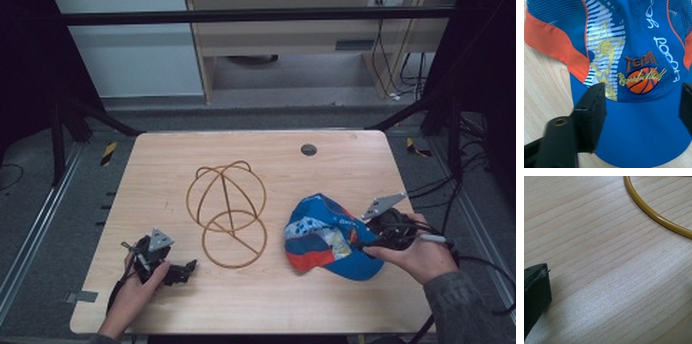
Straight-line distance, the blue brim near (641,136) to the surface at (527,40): 16 cm.
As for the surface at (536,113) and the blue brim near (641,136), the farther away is the surface at (536,113).
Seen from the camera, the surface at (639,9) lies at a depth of 13 cm.
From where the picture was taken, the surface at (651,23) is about 14 cm away.
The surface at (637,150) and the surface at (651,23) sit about 13 cm from each other.
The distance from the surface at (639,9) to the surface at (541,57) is 14 cm.
